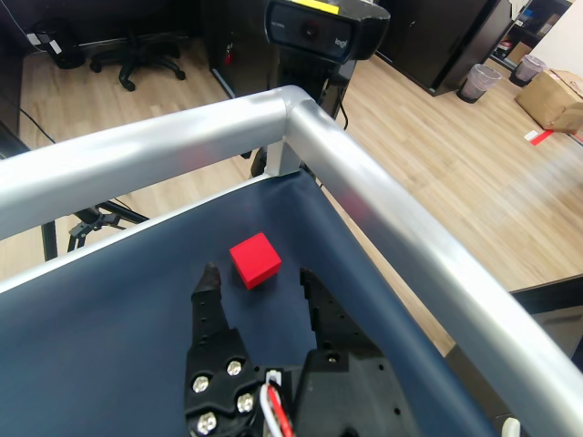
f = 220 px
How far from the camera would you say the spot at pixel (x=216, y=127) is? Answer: Around 13.7 centimetres.
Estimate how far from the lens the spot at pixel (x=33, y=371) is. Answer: Roughly 13.0 centimetres.
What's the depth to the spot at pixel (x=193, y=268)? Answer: 17.5 centimetres.
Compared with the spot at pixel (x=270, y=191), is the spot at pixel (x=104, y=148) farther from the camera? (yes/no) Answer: no
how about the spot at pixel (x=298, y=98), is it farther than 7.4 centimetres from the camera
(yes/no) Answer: yes
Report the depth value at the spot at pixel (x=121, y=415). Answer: Maybe 12.7 centimetres.
